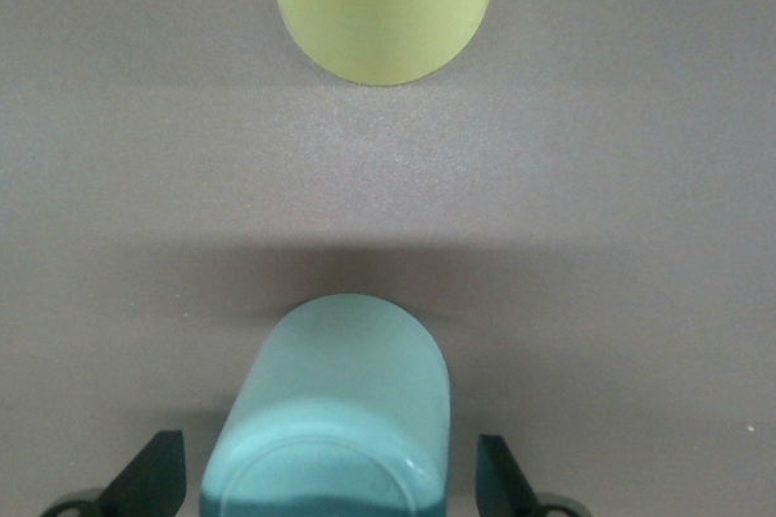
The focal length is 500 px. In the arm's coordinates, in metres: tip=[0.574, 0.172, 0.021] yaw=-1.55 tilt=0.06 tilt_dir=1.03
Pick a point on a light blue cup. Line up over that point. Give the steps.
Light blue cup: pixel (327, 470)
Spot straight below the gripper: (336, 446)
Offset right in the picture ≈ 0.004 m
Offset up in the picture ≈ 0.021 m (measured in the arm's xy plane; from this camera angle, the point appears below the landing spot)
Picture right, in the arm's axes = (cos(yaw), sin(yaw)) = (cos(-1.55), sin(-1.55)) = (0.021, -1.000)
Picture up, in the arm's axes = (-sin(yaw), cos(yaw)) = (1.000, 0.021)
Move = offset right × picture right + offset up × picture up = 0.004 × (0.021, -1.000) + 0.021 × (1.000, 0.021) = (0.021, -0.004) m
New position = tip + move = (0.574, 0.172) + (0.021, -0.004) = (0.595, 0.168) m
Length of the move = √(0.021² + (-0.004)²) = 0.021 m
Already lined up (within 0.02 m)? 0.021 ≥ 0.02, so no
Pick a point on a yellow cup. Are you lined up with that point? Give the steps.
Yellow cup: pixel (375, 19)
Spot straight below the gripper: (336, 446)
Offset right in the picture ≈ 0.015 m
Offset up in the picture ≈ 0.128 m
Picture right, in the arm's axes = (cos(yaw), sin(yaw)) = (cos(-1.55), sin(-1.55)) = (0.021, -1.000)
Picture up, in the arm's axes = (-sin(yaw), cos(yaw)) = (1.000, 0.021)
Move = offset right × picture right + offset up × picture up = 0.015 × (0.021, -1.000) + 0.128 × (1.000, 0.021) = (0.128, -0.012) m
New position = tip + move = (0.574, 0.172) + (0.128, -0.012) = (0.702, 0.160) m
Length of the move = √(0.128² + (-0.012)²) = 0.129 m
Lined up (within 0.02 m)? 0.129 ≥ 0.02, so no
